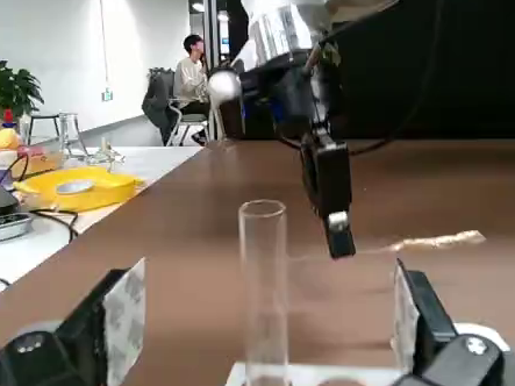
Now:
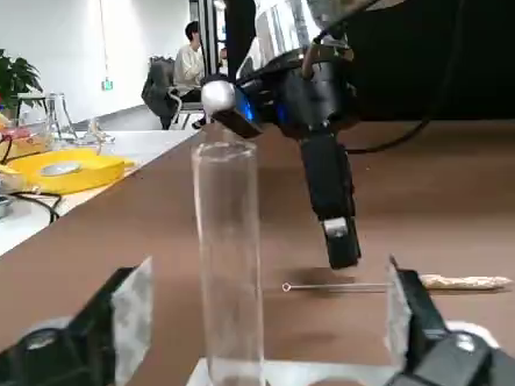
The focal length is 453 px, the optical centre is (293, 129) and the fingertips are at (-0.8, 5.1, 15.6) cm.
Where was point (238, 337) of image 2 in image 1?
[273, 341]
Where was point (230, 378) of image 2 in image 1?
[263, 377]
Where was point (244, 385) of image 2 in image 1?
[273, 384]
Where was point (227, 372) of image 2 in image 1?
[261, 371]
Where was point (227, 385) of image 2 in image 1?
[261, 383]
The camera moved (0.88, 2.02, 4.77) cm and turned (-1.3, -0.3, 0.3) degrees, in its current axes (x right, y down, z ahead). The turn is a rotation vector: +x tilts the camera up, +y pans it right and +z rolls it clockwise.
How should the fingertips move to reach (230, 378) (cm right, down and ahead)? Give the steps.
In image 1: (263, 377)
Lens distortion: small
Corrected for the turn = (263, 377) rotated by (1.3, 0.3, -0.3) degrees = (267, 364)
Disparity in x = 267 - 230 = 37 px
Pixels from centre = 267 - 293 = -26 px
Depth = (focal length * move right - pixels from centre * move ahead) / disparity = (453 * 0.88 - (-26) * 4.77) / 37 = (398.64 - (-124.02)) / 37 = 522.66 / 37 = 14.1 cm
Right of the camera = (x - centre x) * depth / focal length = (230 - 293) * 14.1 / 453 = -2.0 cm
Down from the camera = (y - centre y) * depth / focal length = (378 - 129) * 14.1 / 453 = 7.8 cm
From the fingertips = (right, down, depth) - fingertips = (-2.0, 7.8, 14.1) - (-0.8, 5.1, 15.6) = (-1.2, 2.7, -1.5) cm
Between the fingers? no
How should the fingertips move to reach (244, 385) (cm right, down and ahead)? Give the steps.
In image 1: (273, 384)
Lens distortion: small
Corrected for the turn = (273, 384) rotated by (1.3, 0.3, -0.3) degrees = (277, 371)
Disparity in x = 277 - 244 = 33 px
Pixels from centre = 277 - 293 = -16 px
Depth = (focal length * move right - pixels from centre * move ahead) / disparity = (453 * 0.88 - (-16) * 4.77) / 33 = (398.64 - (-76.32)) / 33 = 474.96 / 33 = 14.4 cm
Right of the camera = (x - centre x) * depth / focal length = (244 - 293) * 14.4 / 453 = -1.6 cm
Down from the camera = (y - centre y) * depth / focal length = (385 - 129) * 14.4 / 453 = 8.1 cm
From the fingertips = (right, down, depth) - fingertips = (-1.6, 8.1, 14.4) - (-0.8, 5.1, 15.6) = (-0.8, 3.0, -1.2) cm
Between the fingers? no
